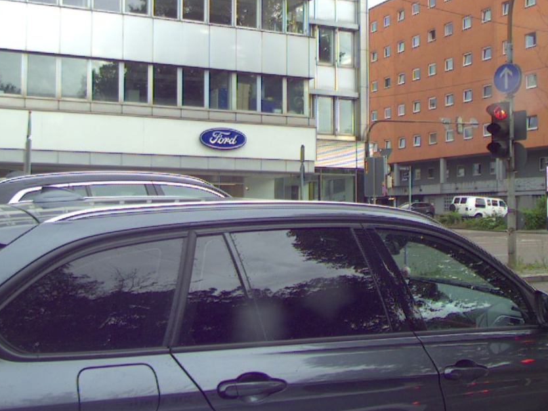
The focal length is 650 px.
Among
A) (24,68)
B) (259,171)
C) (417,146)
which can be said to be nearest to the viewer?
(24,68)

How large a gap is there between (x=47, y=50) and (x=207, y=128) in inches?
286

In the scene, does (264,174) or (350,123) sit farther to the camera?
(350,123)

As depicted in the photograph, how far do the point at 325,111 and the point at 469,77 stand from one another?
43.4 meters

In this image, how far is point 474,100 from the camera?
238 feet

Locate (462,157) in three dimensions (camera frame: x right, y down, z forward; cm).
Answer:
(2179, -546, 7837)

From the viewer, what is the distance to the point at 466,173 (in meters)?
77.7

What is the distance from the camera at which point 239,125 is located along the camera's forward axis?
2746cm

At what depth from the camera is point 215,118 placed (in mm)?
26974

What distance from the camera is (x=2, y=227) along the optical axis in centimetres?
187

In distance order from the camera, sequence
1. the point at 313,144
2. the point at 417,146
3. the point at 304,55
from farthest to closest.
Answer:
the point at 417,146 > the point at 313,144 > the point at 304,55

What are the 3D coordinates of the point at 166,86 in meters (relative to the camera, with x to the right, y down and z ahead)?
(-5.60, -5.92, 32.92)

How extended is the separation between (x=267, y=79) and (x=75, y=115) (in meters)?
9.93

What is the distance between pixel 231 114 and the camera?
89.6ft

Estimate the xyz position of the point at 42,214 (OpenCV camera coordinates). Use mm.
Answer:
(-751, 28, 2025)

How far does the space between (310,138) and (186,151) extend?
5.92 meters

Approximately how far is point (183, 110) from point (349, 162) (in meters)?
11.0

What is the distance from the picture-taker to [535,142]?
67.1m

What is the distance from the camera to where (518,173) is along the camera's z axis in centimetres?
6714

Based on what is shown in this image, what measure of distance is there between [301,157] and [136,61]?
27.1 feet

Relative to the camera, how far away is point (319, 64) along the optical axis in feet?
111

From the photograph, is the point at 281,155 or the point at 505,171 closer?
the point at 281,155

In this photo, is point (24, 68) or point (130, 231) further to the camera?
point (24, 68)
